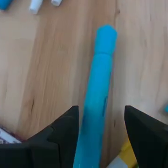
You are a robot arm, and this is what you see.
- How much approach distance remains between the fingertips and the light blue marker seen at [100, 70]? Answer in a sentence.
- The fingertips would draw level with the light blue marker seen at [100, 70] after a forward move of 0.8 inches.
